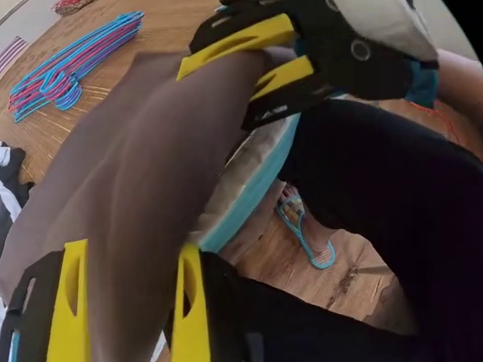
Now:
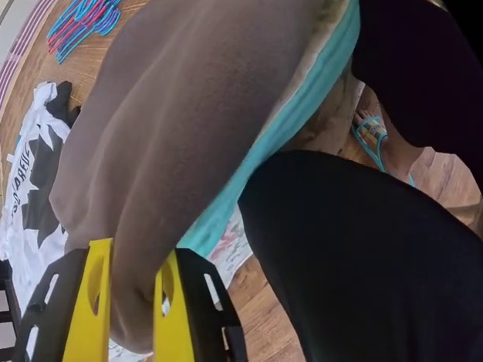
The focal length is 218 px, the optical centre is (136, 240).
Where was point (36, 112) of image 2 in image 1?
out of view
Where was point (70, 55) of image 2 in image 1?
[27, 119]
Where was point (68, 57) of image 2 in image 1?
[25, 119]
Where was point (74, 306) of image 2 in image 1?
moved
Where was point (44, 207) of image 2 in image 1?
out of view
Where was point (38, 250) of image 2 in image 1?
out of view
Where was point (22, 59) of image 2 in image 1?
out of view
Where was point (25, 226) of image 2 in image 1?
out of view
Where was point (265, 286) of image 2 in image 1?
hidden
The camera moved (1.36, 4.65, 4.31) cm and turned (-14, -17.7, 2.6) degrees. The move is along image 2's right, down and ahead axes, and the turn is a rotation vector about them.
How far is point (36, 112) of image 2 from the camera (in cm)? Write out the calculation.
Match in image 1: out of view, so can't triangulate
Depth by eye ≈ 46.4 cm
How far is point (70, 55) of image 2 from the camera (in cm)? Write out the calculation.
Match in image 1: (27, 119)
Lens distortion: too large to triangulate
Depth by eye ≈ 49.3 cm
